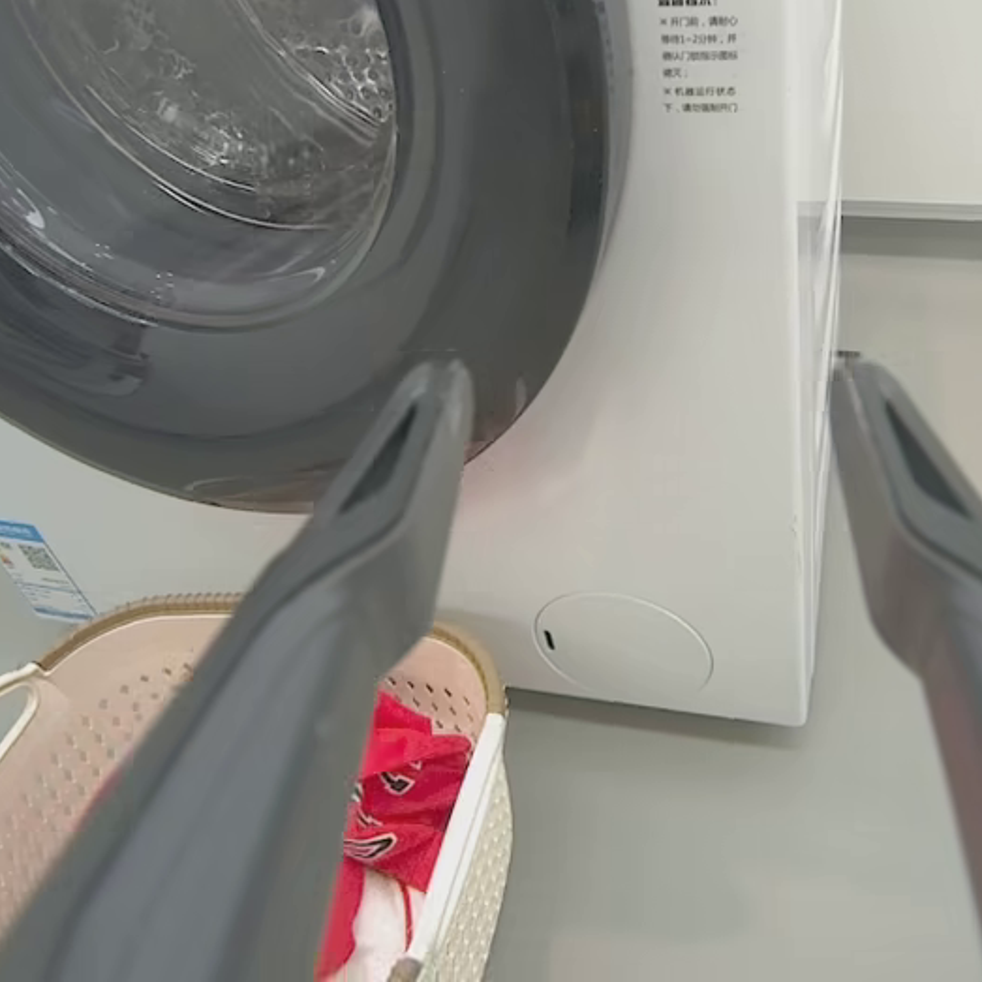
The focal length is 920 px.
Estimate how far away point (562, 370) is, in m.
0.422
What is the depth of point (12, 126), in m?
0.471
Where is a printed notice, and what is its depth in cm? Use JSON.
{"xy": [701, 55], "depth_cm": 32.6}
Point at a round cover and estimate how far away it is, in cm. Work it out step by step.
Position in the image: (622, 644)
Endpoints: (534, 638), (711, 658)
Apparent span = sqrt((711 - 534)**2 + (658 - 638)**2) = 178 px
True span ~ 10.6 cm
Distance = focal length * true span / apparent span = 920 * 10.6 / 178 = 54.8 cm
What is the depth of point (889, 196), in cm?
97.0
